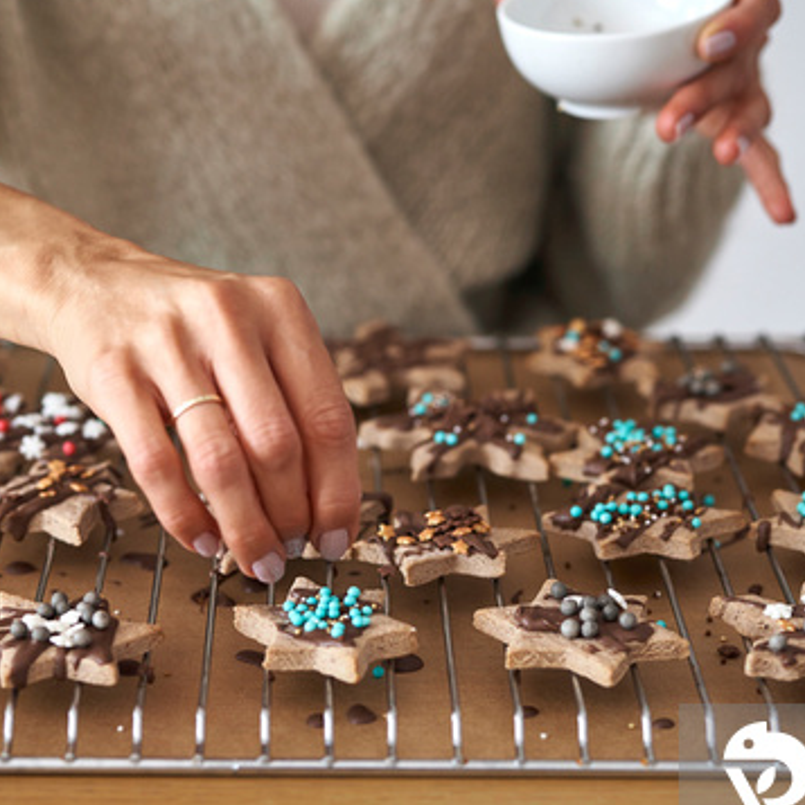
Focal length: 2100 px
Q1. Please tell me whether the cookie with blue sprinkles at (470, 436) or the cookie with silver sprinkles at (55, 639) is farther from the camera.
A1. Probably the cookie with blue sprinkles.

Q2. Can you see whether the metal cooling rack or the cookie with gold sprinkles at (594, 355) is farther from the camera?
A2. The cookie with gold sprinkles lies farther out.

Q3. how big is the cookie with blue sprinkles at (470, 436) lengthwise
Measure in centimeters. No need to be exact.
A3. It measures roughly 8 cm.

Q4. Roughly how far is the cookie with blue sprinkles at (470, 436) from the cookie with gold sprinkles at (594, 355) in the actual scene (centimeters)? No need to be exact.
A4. Straight line: 10 cm.

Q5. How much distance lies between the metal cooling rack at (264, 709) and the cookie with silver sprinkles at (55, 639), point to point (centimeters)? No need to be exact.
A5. approx 7 cm

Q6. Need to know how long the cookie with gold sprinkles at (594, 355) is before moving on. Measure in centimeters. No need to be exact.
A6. I'd put the cookie with gold sprinkles at (594, 355) at 5 cm.

